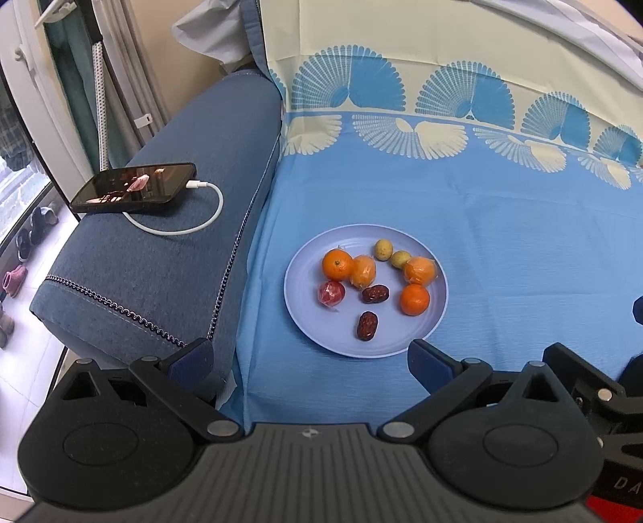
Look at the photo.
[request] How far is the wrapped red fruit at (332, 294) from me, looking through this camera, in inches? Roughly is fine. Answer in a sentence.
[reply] The wrapped red fruit at (332, 294) appears at a camera distance of 14 inches.
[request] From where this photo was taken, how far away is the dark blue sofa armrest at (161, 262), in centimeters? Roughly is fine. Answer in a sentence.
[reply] Along the camera's viewing axis, the dark blue sofa armrest at (161, 262) is 26 centimeters out.
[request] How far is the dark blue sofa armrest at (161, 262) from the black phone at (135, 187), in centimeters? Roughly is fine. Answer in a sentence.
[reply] The distance of the dark blue sofa armrest at (161, 262) from the black phone at (135, 187) is about 10 centimeters.
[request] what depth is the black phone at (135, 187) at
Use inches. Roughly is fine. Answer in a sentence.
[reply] In camera coordinates, the black phone at (135, 187) has a depth of 11 inches.
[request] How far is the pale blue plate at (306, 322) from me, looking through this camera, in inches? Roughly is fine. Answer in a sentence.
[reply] The distance between the lens and the pale blue plate at (306, 322) is 14 inches.
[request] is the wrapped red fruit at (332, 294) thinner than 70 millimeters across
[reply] yes
